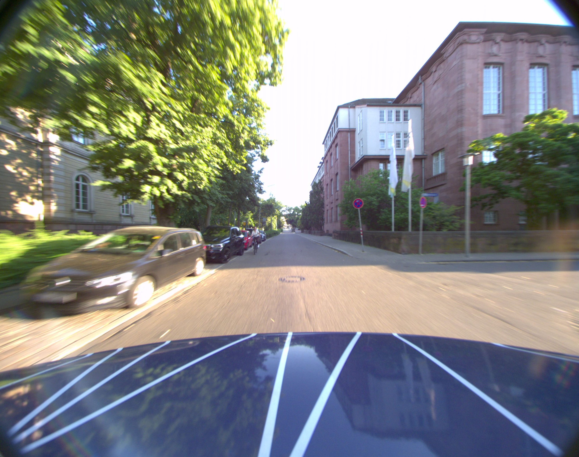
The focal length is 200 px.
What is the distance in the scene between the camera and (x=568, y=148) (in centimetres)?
1226

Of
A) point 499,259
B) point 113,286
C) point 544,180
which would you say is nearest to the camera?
point 113,286

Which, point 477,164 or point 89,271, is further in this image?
point 477,164

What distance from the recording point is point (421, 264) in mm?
9299

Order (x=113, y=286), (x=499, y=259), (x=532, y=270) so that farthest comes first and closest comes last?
(x=499, y=259) → (x=532, y=270) → (x=113, y=286)

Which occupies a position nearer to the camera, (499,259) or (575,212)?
(499,259)

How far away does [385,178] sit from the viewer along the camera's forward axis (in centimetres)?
2129

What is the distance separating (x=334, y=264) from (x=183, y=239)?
244 inches

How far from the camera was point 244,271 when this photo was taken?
8.36 meters

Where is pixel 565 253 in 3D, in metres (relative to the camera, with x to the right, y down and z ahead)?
(15.06, 1.24, 11.15)

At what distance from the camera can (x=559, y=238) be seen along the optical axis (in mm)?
11146

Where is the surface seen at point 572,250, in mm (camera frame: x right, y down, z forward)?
(15508, 1100, 11190)

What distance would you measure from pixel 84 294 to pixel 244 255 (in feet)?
32.8

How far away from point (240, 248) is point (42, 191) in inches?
695

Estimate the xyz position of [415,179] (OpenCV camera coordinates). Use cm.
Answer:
(1422, -585, 2311)

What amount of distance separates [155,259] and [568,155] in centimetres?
2259

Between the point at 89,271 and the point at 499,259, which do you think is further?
the point at 499,259

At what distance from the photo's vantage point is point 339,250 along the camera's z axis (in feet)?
45.3

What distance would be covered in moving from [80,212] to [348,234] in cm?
2501

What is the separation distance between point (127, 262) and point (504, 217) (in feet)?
86.9

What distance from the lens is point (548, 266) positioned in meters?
8.48

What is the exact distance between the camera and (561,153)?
1194 cm

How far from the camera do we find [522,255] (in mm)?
10766
